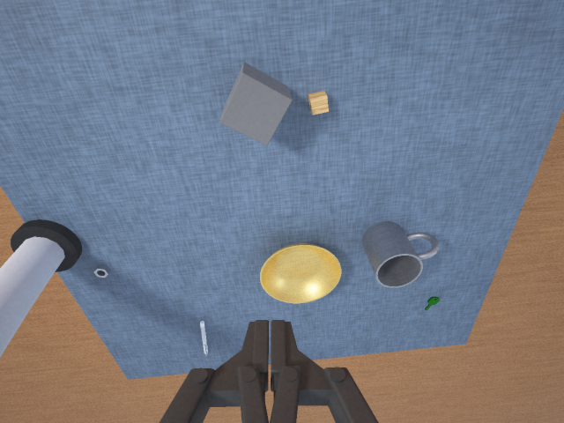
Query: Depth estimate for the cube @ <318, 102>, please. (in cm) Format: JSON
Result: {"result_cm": 38.9}
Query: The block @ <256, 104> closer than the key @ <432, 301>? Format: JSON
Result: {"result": true}
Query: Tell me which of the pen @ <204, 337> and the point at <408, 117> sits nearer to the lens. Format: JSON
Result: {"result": "point at <408, 117>"}
